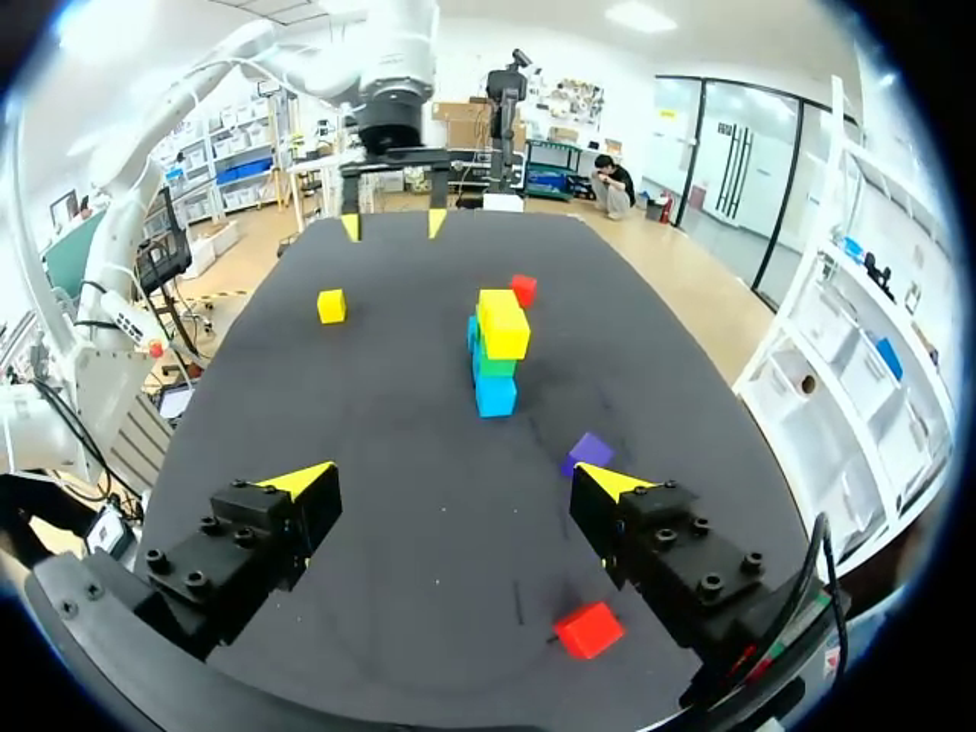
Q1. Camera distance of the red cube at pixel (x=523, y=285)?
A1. The z-distance from the camera to the red cube at pixel (x=523, y=285) is 41.3cm.

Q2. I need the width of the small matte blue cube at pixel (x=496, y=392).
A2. Width-wise, the small matte blue cube at pixel (x=496, y=392) comes in at 3.5cm.

